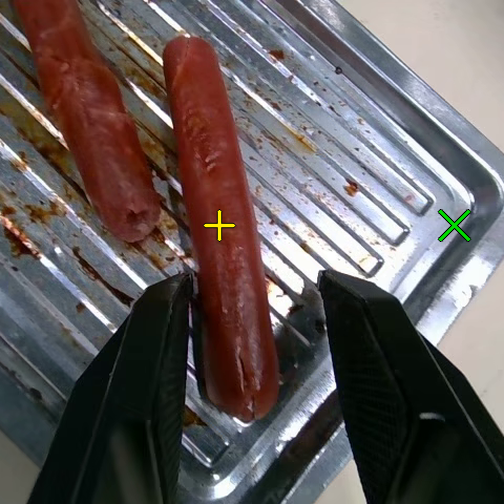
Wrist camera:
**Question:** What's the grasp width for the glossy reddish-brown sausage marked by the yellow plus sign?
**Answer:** ~0.017m.

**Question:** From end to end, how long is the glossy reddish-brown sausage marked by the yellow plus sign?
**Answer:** ~0.103m.

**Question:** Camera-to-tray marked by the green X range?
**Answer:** ~0.131m.

